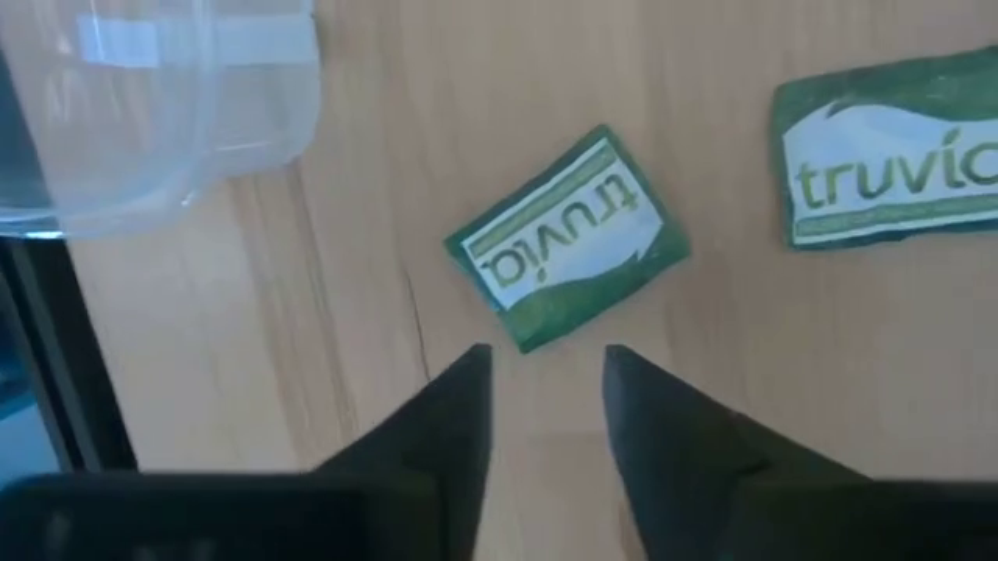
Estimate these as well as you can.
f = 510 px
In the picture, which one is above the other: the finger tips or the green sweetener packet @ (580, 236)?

the green sweetener packet @ (580, 236)

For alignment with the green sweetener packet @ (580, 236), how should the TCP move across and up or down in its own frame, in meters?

right 0.010 meters, then up 0.023 meters

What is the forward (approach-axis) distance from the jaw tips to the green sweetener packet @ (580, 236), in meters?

0.024 meters

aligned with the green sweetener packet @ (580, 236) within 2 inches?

yes

